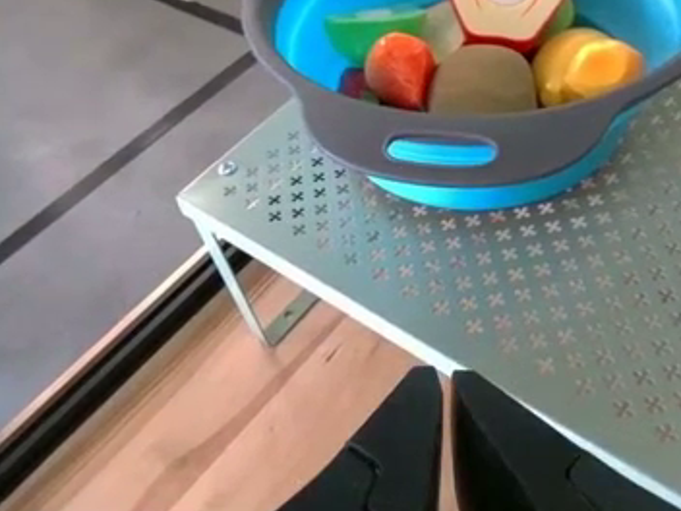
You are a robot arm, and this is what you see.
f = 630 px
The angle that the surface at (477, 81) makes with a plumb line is 77 deg.
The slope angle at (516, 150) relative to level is 12 deg.
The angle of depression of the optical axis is 50 deg.
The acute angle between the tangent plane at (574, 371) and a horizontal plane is 0 deg.
